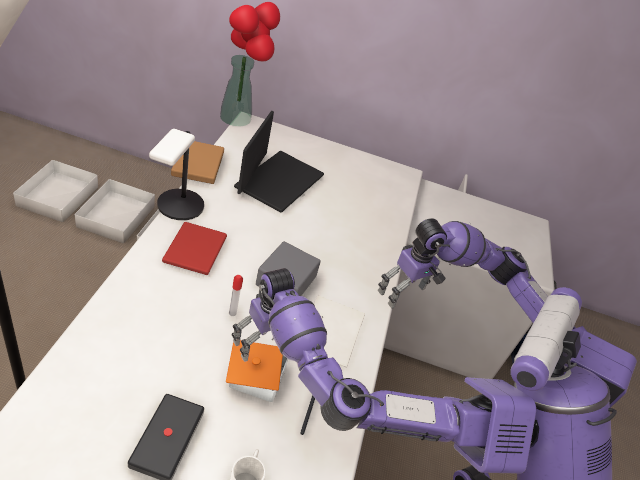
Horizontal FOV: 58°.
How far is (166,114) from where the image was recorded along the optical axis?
10.977 feet

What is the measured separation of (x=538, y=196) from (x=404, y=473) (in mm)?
1593

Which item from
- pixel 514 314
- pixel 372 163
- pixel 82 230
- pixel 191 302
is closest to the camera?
pixel 191 302

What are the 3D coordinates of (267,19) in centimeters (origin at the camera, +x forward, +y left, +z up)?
(237.5, 21.7, 91.1)

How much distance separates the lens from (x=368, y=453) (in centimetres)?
245.5

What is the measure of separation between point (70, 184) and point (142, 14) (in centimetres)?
103.4

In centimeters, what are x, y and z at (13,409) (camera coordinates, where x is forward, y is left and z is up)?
(152.2, 81.1, -44.9)

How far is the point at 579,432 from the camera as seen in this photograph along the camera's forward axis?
1331 mm

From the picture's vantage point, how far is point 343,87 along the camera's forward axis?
296.0 centimetres

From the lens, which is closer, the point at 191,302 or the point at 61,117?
the point at 191,302

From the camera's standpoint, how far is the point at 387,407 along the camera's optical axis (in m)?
1.30

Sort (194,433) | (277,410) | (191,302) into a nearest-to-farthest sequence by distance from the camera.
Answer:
(194,433), (277,410), (191,302)

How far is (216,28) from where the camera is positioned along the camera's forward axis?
9.636 ft

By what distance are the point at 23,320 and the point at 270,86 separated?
5.450 feet

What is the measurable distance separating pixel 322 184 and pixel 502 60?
3.391ft

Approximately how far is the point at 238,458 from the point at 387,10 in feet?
6.78

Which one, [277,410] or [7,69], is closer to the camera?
[277,410]

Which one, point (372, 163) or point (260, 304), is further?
point (372, 163)

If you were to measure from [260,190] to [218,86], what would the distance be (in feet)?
3.39

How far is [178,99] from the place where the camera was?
10.698 ft

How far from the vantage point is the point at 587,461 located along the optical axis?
134.4cm

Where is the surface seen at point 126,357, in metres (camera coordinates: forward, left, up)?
(1.706, 0.574, -0.349)

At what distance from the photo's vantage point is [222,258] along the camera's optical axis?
2.08 meters
